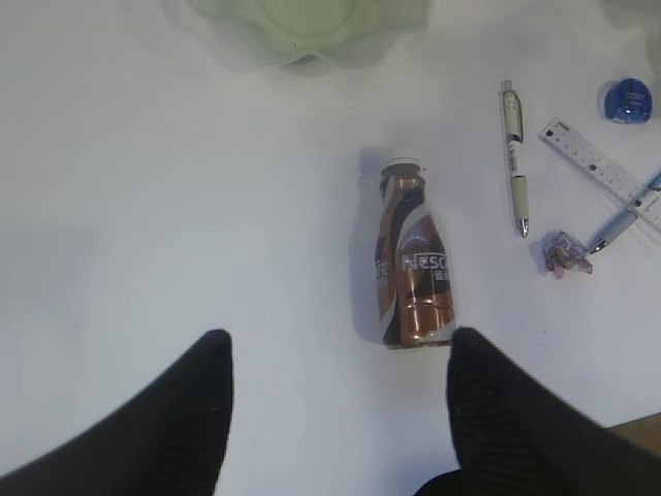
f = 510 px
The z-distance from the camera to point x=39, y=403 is 15.5 inches.
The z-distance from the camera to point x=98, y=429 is 3.1 inches.
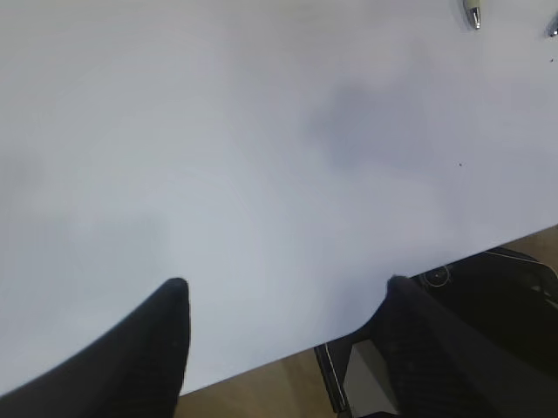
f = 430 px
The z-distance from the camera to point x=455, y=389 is 3.0 inches.
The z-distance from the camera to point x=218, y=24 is 14.2 inches.
